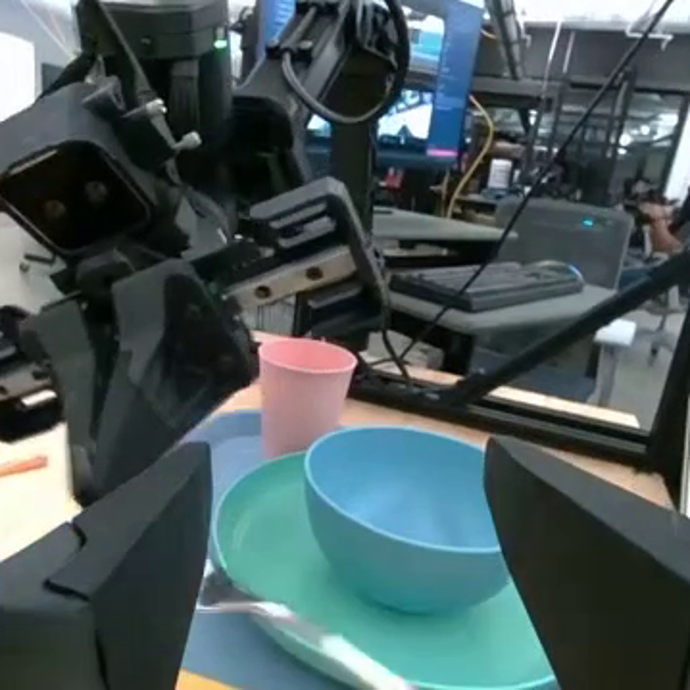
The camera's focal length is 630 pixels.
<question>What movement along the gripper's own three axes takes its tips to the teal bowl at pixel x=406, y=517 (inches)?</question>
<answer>right 3.0 in, down 8.3 in, forward 11.2 in</answer>
